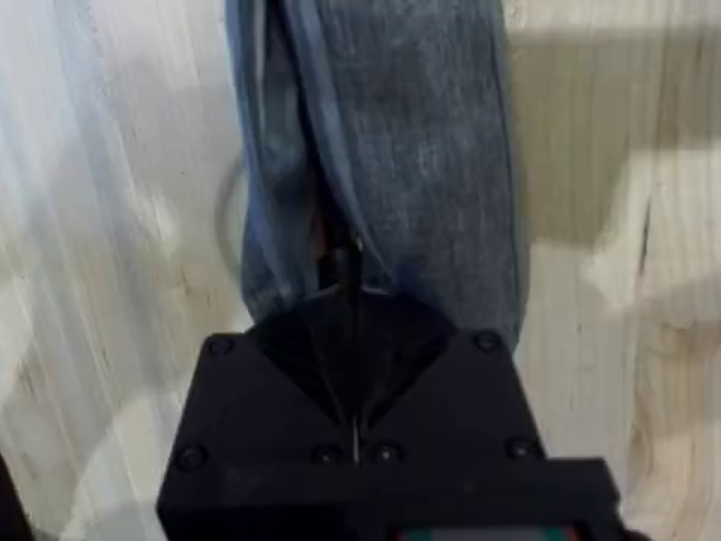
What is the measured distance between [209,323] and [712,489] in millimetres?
249

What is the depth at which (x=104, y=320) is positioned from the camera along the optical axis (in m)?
0.301

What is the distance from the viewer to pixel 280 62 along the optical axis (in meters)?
0.167

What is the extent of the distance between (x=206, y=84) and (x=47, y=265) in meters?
0.143

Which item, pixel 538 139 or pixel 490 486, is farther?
pixel 538 139

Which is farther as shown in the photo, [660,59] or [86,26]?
[86,26]

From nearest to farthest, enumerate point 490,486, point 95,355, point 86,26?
point 490,486, point 86,26, point 95,355

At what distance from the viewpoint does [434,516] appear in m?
0.101

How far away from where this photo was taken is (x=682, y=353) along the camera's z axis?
0.757 feet

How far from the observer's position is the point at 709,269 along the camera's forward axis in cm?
21.6

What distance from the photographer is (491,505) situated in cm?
10.2

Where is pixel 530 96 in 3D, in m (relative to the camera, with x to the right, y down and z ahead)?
(0.064, -0.066, 0.208)

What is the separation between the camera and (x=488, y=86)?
190 mm

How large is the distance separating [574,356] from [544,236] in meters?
0.057

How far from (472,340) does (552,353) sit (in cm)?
10.1

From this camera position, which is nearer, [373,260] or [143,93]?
[373,260]

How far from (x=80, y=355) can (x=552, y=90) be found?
28.3cm

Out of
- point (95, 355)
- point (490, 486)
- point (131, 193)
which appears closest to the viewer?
point (490, 486)

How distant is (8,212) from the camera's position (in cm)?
28.9

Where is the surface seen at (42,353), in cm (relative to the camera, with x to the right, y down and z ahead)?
(-18.8, 4.9, 32.2)

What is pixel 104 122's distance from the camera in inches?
10.06

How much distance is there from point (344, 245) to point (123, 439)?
0.762 ft

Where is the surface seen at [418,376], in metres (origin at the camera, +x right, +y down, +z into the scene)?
(0.015, 0.028, 0.145)
